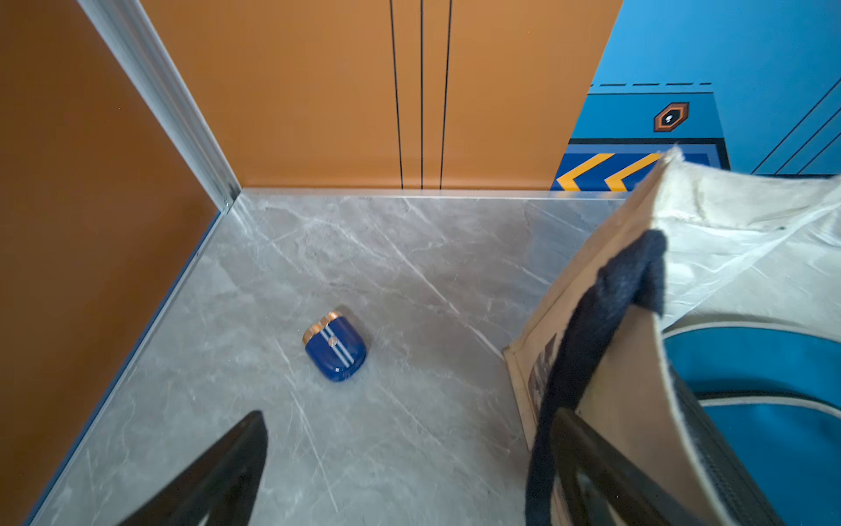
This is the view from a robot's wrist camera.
How far left/right must the TCP travel to sit in line with the navy strap at (605, 309)? Answer: Right 70mm.
Which vertical adjustment, up or down in the camera picture, aims the jaws straight at the navy strap at (605, 309)? Answer: Up.
How far should the end effector advance along its axis to be level with the navy strap at (605, 309)? Answer: 24mm.
